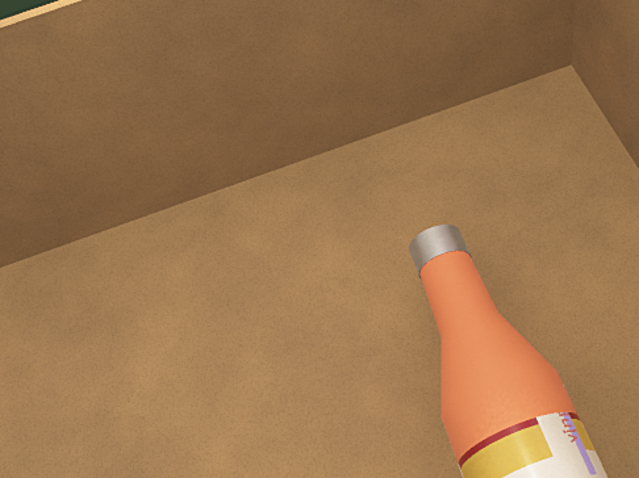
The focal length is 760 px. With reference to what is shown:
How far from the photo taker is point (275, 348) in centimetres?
43.7

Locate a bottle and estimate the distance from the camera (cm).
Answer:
[522, 445], 31.9 cm

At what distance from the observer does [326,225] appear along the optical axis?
1.542ft

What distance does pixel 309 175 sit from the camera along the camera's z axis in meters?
0.492

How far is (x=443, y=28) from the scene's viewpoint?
433 mm

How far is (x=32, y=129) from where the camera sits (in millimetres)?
422

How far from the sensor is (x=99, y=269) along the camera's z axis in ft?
1.619

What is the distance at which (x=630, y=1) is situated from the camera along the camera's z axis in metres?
0.368

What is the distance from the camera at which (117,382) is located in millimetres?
450
